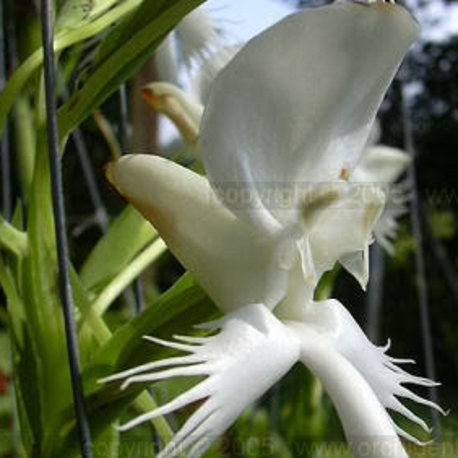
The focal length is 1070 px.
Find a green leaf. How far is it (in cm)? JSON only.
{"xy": [130, 354], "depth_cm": 15.1}
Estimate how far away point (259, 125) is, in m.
0.14
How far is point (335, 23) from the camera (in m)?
0.14
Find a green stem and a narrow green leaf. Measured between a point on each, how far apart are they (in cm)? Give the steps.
Green stem: at (129, 275), depth ≈ 17.3 cm
Narrow green leaf: at (116, 249), depth ≈ 17.5 cm
Offset across the image ≈ 0.5 cm
Depth offset = 17.5 - 17.3 = 0.2 cm
Straight-line distance = √(offset across the image² + depth offset²) = √(0.5² + 0.2²) = 0.5 cm
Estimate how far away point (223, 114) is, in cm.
14.1
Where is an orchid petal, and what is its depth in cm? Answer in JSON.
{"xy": [223, 387], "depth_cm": 13.6}
